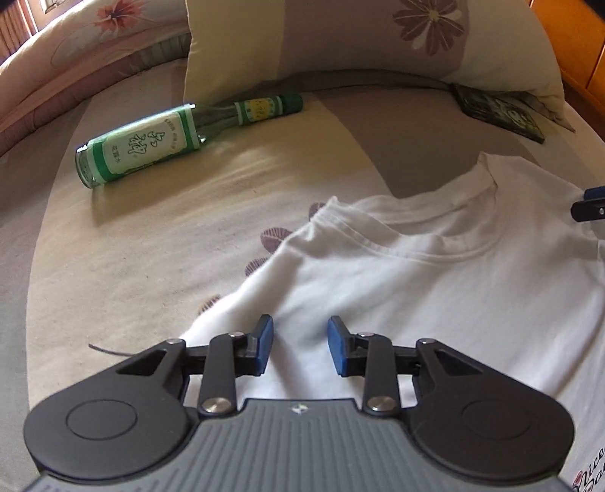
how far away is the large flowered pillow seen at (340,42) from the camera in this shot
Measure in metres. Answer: It's about 0.239 metres away.
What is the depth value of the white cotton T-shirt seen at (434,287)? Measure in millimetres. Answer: The depth is 176 millimetres.
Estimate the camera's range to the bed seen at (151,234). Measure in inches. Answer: That's 8.1 inches.
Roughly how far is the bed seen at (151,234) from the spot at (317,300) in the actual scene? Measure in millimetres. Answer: Around 141 millimetres.
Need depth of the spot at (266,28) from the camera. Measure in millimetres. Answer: The camera is 216 millimetres from the spot at (266,28).
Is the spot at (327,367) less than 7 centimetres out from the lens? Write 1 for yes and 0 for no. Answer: 0
